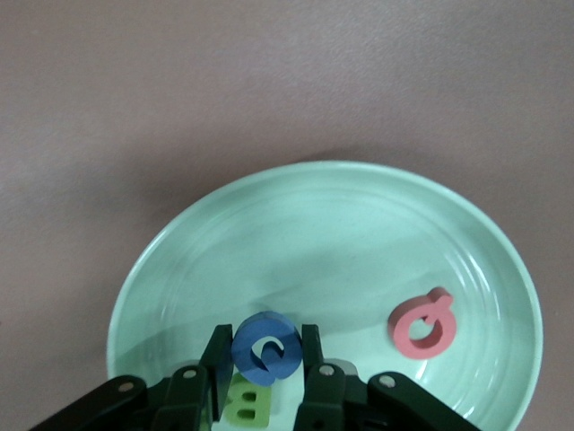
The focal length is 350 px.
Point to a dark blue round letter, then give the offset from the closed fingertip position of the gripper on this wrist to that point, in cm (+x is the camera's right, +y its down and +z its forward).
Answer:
(265,350), offset (0.1, -0.4, -1.9)

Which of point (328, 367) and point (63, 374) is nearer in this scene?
point (328, 367)

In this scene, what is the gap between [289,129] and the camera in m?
0.156

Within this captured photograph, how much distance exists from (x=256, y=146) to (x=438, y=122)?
3.28 inches

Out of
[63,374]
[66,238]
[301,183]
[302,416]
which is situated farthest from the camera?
[63,374]

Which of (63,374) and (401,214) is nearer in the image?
(401,214)

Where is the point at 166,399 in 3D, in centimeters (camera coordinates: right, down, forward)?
(-3.6, 5.3, 10.1)

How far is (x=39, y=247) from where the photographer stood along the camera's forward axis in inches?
6.66

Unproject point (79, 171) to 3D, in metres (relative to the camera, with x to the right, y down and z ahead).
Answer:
(-0.097, -0.021, 0.160)

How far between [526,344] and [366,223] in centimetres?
9.3

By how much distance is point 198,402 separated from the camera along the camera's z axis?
0.315 ft

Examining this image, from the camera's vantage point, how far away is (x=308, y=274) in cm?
17.0

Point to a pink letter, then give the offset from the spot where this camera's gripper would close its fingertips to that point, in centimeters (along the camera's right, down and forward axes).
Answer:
[422,322], offset (8.0, -0.5, 1.4)

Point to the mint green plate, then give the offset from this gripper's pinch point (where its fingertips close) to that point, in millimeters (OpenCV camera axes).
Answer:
(341, 243), offset (36, -47, 2)

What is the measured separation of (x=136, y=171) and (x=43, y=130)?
0.145 feet

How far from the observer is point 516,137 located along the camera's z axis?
0.159 m

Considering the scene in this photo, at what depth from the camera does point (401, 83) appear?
15.2 centimetres

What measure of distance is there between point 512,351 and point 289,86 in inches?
6.41

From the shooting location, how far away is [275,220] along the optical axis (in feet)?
0.528

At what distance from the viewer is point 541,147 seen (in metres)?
0.160
